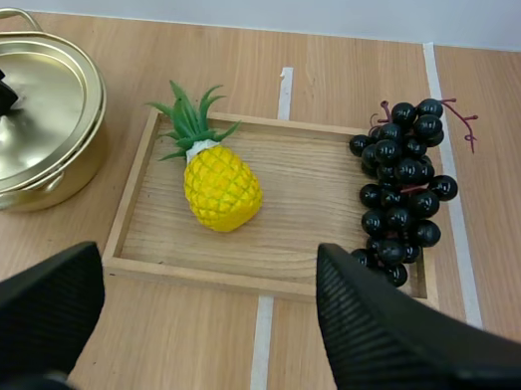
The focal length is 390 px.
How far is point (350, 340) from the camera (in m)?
0.085
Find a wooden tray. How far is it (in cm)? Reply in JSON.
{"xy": [306, 168], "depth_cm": 36.5}
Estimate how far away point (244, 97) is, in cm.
42.0
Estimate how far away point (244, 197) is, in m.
0.293
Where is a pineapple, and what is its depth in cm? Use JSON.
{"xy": [222, 190], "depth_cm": 29.1}
